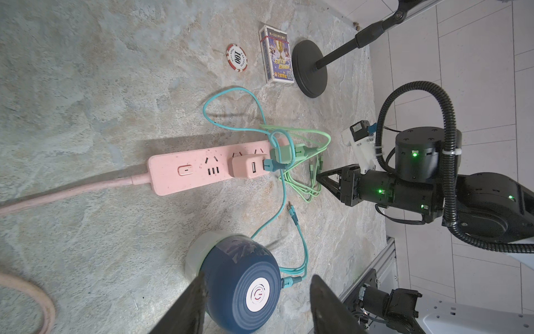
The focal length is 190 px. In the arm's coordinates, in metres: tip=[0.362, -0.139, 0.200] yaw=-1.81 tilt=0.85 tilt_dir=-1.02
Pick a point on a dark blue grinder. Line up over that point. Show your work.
Dark blue grinder: pixel (242, 283)
Spot straight below the gripper: (169, 229)
Offset right in the picture ≈ 0.037 m
Offset up in the picture ≈ -0.035 m
Picture right, in the arm's axes = (cos(yaw), sin(yaw)) = (cos(-1.81), sin(-1.81)) = (-0.237, -0.972)
Picture up, in the arm's axes = (-sin(yaw), cos(yaw)) = (0.972, -0.237)
Move = offset right × picture right + offset up × picture up = 0.037 × (-0.237, -0.972) + (-0.035) × (0.972, -0.237) = (-0.043, -0.028) m
Target = tip + move = (0.362, -0.139) + (-0.043, -0.028) = (0.319, -0.167) m
Distance to move = √((-0.043)² + (-0.028)²) = 0.051 m
Lined up before moving (within 0.02 m)? 0.051 ≥ 0.02, so no
